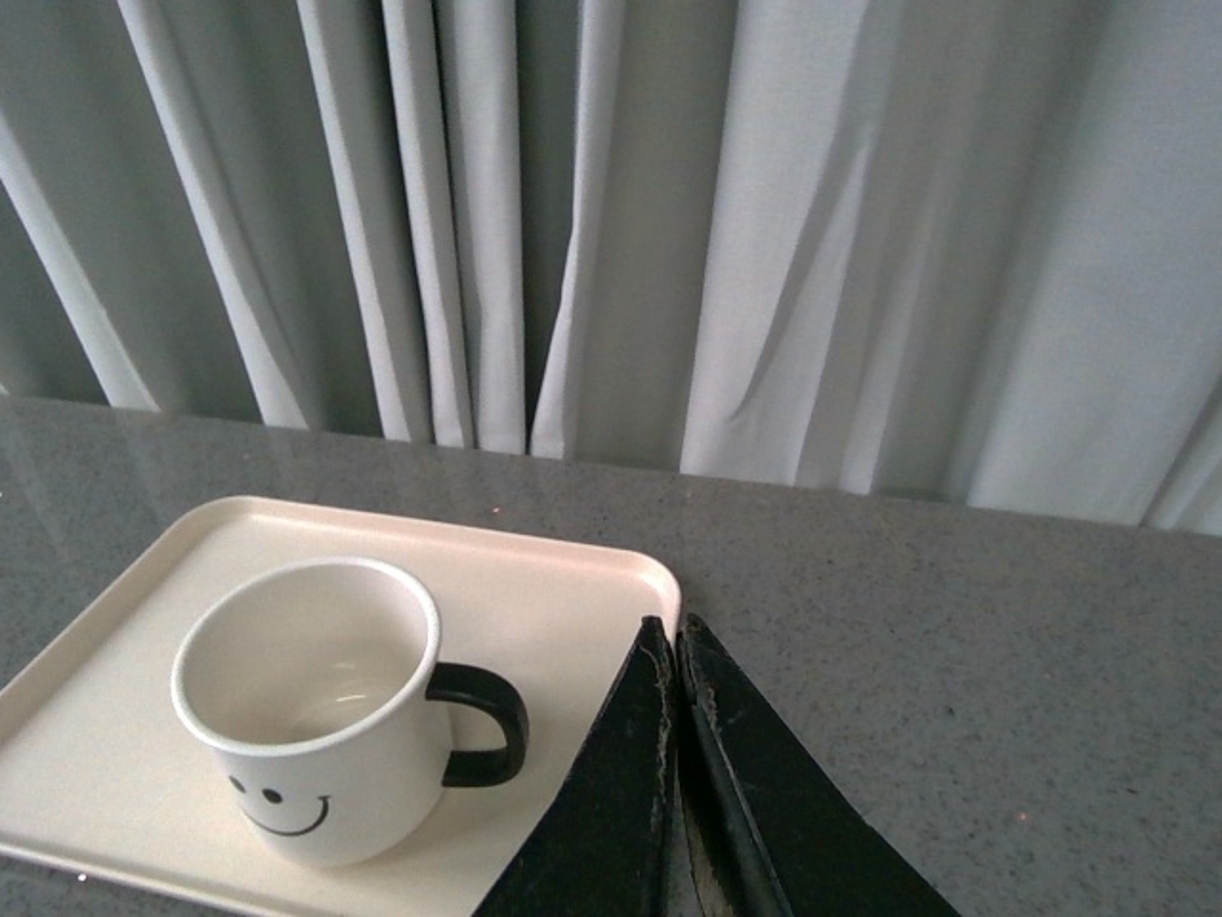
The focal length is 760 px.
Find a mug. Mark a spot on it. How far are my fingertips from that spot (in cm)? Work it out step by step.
Where the fingertips would meet: pixel (671, 638), depth ≈ 10.0 cm
Mug: pixel (308, 679), depth ≈ 32.9 cm
Forward = object depth − fingertip depth = 32.9 − 10.0 = 22.9 cm
Right of the fingertips ≈ -14.0 cm
Down from the fingertips ≈ 6.9 cm
Distance = √(forward² + right² + down²) = √(22.9² + (-14.0)² + 6.9²) = 27.7 cm
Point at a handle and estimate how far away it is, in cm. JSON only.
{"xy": [455, 682], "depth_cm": 27.8}
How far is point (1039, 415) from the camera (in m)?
0.445
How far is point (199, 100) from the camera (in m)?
0.435
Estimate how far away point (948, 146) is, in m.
0.372
